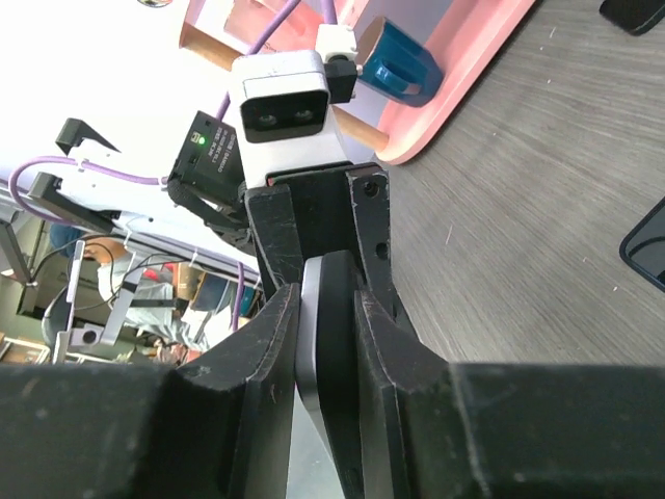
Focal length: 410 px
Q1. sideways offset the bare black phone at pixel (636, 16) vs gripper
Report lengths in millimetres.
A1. right: 257 millimetres

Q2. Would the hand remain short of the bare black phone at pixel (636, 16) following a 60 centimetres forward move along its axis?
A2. nope

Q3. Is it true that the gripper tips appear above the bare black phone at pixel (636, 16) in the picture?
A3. nope

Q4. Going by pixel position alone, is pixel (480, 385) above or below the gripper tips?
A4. below

